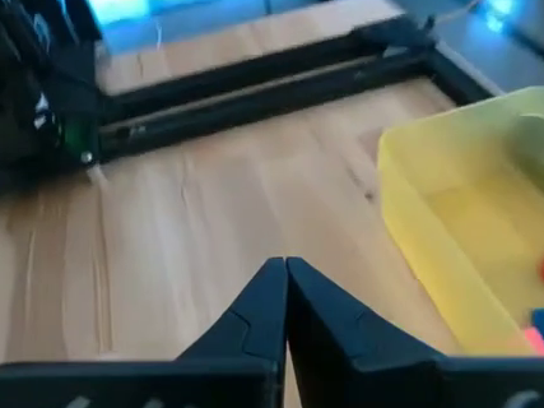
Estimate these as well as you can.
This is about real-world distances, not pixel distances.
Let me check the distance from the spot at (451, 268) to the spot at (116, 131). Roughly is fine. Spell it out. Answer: twenty-nine centimetres
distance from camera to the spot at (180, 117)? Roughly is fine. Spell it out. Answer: thirty-seven centimetres
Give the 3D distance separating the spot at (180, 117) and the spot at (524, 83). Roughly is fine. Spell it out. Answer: one hundred eighty-eight centimetres
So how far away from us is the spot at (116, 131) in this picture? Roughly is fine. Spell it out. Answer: thirty-six centimetres
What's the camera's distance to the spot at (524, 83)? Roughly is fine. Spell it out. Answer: one hundred seventy-nine centimetres
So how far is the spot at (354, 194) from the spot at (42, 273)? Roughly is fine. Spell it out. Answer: twenty-three centimetres
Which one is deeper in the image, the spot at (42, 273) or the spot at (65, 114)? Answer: the spot at (65, 114)
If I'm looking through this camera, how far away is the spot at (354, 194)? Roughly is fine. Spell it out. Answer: thirty-one centimetres
